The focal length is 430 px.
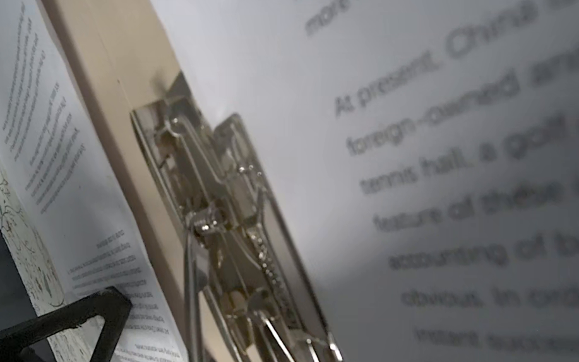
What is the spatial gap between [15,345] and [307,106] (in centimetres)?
19.9

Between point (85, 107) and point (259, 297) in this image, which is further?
point (85, 107)

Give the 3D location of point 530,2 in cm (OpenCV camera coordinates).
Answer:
(2.6, -1.8, 5.5)

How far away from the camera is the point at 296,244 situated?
0.304 feet

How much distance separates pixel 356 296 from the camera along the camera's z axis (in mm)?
85

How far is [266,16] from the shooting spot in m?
0.079

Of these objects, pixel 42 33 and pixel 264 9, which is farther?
pixel 42 33

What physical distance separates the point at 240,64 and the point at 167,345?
133 mm

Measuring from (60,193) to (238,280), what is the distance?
0.163 metres

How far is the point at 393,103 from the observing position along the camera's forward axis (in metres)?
0.068

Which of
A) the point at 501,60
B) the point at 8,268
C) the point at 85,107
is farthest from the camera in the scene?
the point at 8,268

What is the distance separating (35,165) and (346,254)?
238 millimetres

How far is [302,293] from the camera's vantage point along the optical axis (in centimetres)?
9.7

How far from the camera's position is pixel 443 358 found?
0.248ft

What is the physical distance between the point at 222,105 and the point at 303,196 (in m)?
0.027

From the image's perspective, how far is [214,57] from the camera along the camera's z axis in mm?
91

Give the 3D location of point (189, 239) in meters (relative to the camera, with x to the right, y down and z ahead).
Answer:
(-0.027, 0.014, 0.107)

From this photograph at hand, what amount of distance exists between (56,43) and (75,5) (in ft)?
0.104

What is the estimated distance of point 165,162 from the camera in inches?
4.32

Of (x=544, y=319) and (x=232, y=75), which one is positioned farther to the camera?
(x=232, y=75)

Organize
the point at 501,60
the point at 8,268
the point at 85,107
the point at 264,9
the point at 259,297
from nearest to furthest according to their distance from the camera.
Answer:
the point at 501,60, the point at 264,9, the point at 259,297, the point at 85,107, the point at 8,268

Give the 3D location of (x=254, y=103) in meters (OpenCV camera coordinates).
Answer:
(-0.008, -0.014, 0.088)

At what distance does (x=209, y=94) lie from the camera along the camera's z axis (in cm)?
9.7
